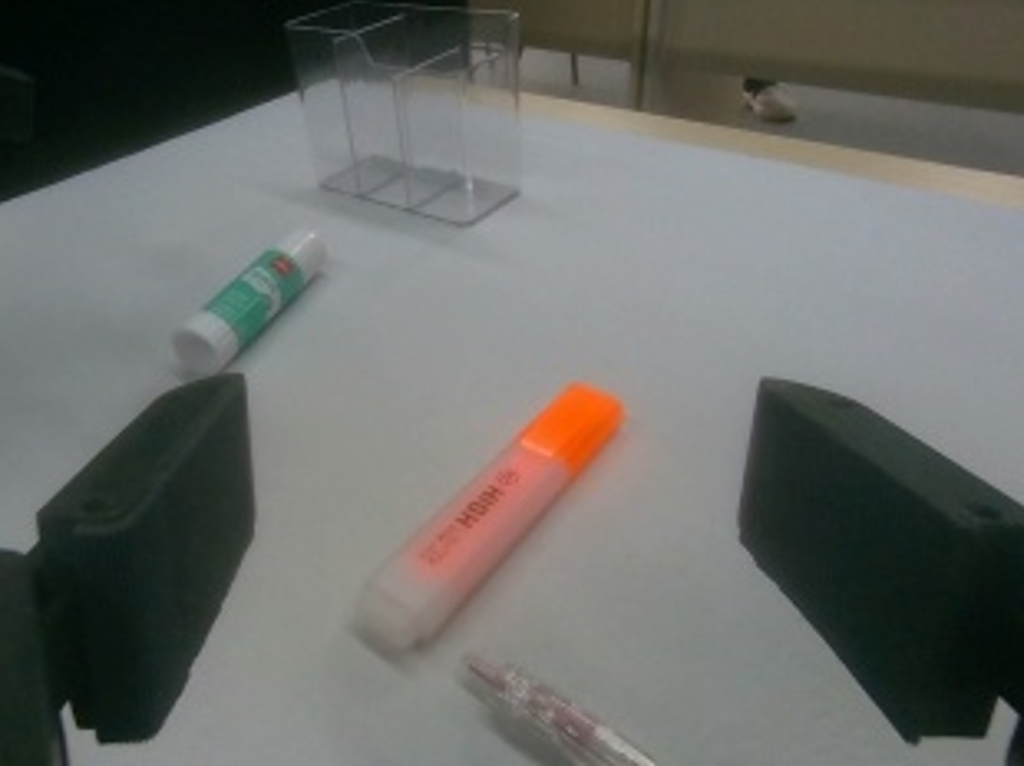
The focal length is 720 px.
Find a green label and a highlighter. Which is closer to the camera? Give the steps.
Green label: pixel (269, 282), depth ≈ 33.9 cm
Highlighter: pixel (424, 579), depth ≈ 20.6 cm
Compare the depths: 20.6 < 33.9
Closer to the camera: highlighter
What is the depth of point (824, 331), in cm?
30.5
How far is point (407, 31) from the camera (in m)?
0.429
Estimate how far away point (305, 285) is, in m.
0.362
